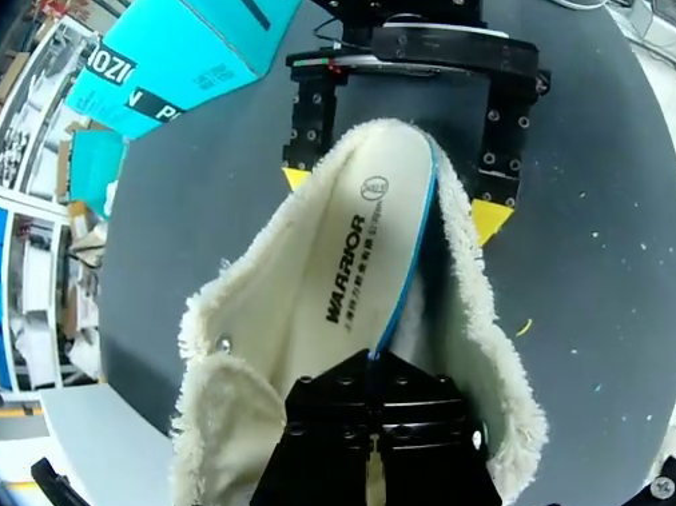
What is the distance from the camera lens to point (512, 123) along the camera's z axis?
0.099 m

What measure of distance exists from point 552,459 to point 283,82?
366 millimetres

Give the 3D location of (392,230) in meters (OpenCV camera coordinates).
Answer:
(0.023, -0.010, 0.120)

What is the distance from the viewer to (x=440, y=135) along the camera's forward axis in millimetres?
162

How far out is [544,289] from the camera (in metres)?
0.127

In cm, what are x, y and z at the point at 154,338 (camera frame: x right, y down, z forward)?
(-19.9, 8.9, 24.6)

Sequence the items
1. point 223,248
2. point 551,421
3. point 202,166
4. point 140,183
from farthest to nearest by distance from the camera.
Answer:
1. point 140,183
2. point 202,166
3. point 223,248
4. point 551,421

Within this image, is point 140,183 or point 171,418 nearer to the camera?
point 171,418

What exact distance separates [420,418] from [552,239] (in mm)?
129

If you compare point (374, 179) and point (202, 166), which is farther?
point (202, 166)

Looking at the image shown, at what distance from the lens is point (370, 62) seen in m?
0.120

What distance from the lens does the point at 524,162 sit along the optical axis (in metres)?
0.139

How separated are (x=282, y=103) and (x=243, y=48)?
0.070 metres

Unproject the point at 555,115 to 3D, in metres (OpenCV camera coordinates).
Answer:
(0.143, -0.095, 0.132)

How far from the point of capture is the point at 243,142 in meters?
0.227

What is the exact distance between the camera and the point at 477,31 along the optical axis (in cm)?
8.2

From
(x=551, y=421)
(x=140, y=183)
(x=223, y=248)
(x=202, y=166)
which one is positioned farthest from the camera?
(x=140, y=183)

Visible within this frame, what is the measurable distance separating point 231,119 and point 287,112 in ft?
0.229

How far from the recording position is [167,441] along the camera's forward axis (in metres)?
0.221

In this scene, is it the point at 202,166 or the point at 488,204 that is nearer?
the point at 488,204

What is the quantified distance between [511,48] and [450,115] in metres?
0.083

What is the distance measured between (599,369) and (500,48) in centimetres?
18.3

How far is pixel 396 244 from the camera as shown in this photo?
118mm
